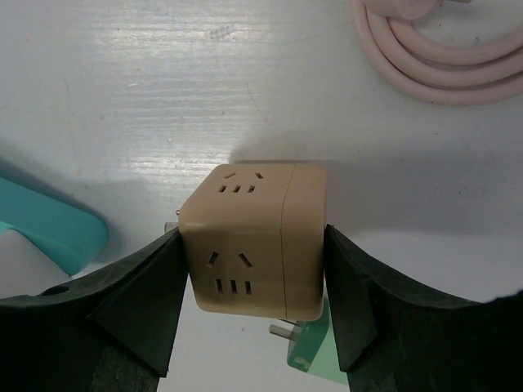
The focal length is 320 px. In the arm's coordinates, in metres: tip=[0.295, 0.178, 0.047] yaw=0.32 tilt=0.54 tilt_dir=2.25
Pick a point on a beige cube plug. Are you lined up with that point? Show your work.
Beige cube plug: pixel (251, 224)
Going straight down, the gripper lands at: (256, 234)
Gap right in the picture: about 0.005 m
Gap up in the picture: about 0.017 m
Picture right, in the arm's axes = (cos(yaw), sin(yaw)) = (cos(0.32), sin(0.32)) = (0.949, 0.315)
Picture up, in the arm's axes = (-sin(yaw), cos(yaw)) = (-0.315, 0.949)
Move = gap right * picture right + gap up * picture up = 0.005 * (0.949, 0.315) + 0.017 * (-0.315, 0.949) = (-0.001, 0.018) m
Target = tip + move = (0.295, 0.178) + (-0.001, 0.018) = (0.294, 0.196) m
Length of the move = sqrt((-0.001)^2 + 0.018^2) = 0.018 m
Lined up (within 0.02 m)? 0.018 < 0.02, so yes
